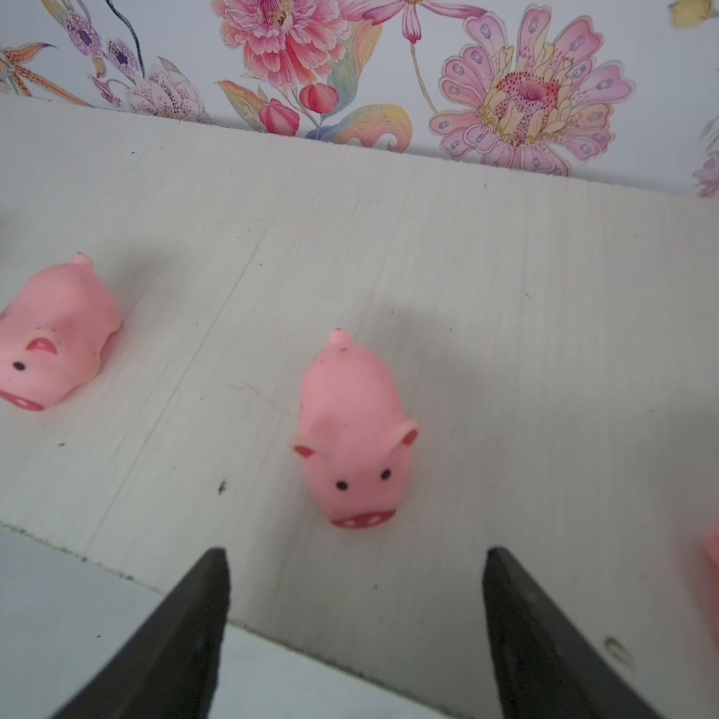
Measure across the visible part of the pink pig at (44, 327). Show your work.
True size ≈ 3.6 cm
Edges: (24, 285), (74, 388)
Size in the image = √((74 - 24)² + (388 - 285)²) = 114 px
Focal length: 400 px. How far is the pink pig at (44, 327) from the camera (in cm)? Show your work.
Distance = focal length × true size / size in the image = 400 × 3.6 / 114 = 12.6 cm
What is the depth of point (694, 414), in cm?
12.7
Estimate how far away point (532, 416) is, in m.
0.130
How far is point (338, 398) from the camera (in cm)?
10.7
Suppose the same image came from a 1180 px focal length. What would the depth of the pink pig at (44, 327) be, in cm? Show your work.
Distance = focal length × true size / size in the image = 1180 × 3.6 / 114 = 37.3 cm
